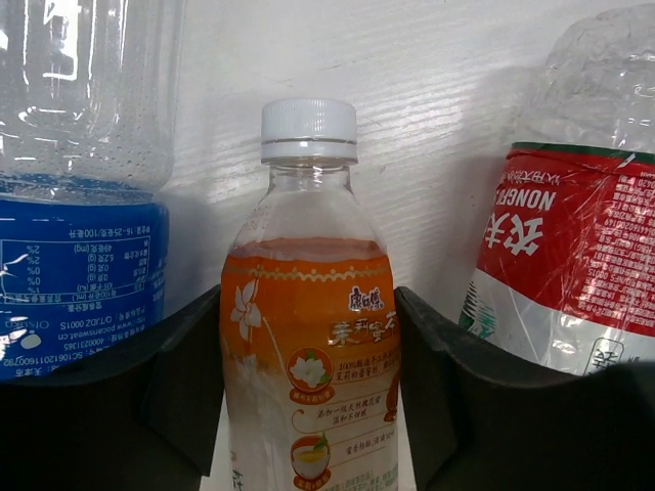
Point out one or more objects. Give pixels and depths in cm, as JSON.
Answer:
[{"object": "orange bottle", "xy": [308, 246], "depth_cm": 10.8}]

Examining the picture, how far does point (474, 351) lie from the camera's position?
0.281ft

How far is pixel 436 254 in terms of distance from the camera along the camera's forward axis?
0.17 metres

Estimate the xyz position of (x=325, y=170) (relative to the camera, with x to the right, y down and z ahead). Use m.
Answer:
(-0.001, -0.024, 0.120)

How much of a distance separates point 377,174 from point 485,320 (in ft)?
0.23

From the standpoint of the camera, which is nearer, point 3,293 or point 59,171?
point 3,293

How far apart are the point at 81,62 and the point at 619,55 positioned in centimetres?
17.7

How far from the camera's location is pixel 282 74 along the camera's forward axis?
151 millimetres

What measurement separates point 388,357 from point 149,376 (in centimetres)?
6.2

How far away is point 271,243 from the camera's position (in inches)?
4.35

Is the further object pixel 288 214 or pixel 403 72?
pixel 403 72

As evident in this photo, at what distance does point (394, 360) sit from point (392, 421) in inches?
0.76

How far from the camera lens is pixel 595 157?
4.40 inches

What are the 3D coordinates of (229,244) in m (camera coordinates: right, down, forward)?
(-0.040, -0.003, 0.158)

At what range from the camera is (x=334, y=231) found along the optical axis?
0.11m

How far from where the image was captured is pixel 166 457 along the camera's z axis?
3.47 inches

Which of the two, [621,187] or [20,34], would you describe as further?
[20,34]

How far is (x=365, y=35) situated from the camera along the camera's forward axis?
0.15 meters
